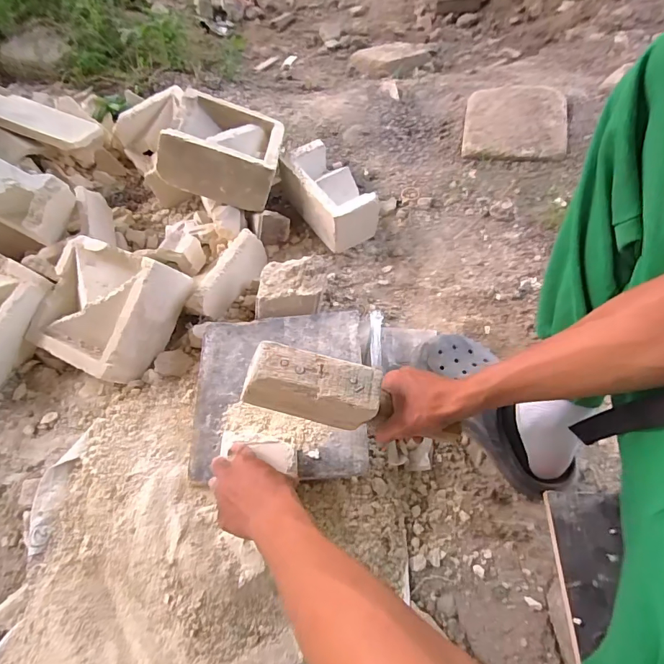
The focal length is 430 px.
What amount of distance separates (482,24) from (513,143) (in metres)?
1.02

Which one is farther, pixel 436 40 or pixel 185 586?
pixel 436 40

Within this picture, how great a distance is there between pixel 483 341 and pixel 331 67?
4.029 feet

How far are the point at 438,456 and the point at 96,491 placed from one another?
0.48 meters

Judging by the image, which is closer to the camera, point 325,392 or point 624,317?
point 624,317

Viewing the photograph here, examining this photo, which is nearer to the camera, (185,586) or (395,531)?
(185,586)

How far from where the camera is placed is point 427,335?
0.70 meters

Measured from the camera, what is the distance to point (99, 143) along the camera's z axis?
933 millimetres

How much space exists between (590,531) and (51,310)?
32.10 inches

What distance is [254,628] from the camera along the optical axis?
0.49m

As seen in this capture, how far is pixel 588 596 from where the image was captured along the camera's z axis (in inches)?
16.52

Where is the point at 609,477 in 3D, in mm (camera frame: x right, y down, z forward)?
(382, 200, 586)

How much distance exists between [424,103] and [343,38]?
0.74 metres

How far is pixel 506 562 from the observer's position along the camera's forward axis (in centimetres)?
55.7

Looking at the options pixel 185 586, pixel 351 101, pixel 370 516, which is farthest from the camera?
pixel 351 101

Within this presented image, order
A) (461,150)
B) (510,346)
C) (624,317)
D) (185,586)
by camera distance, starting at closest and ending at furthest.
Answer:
(624,317) < (185,586) < (510,346) < (461,150)

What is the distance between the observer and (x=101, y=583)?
0.53 metres

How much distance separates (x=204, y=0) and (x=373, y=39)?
0.64 metres

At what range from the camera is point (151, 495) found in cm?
54.3

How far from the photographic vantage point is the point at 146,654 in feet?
1.57

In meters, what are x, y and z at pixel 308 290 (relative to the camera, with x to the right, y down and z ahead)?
(-0.037, -0.066, 0.677)

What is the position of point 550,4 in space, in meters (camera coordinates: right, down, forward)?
(0.716, -1.072, 1.395)

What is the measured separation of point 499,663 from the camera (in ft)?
1.65
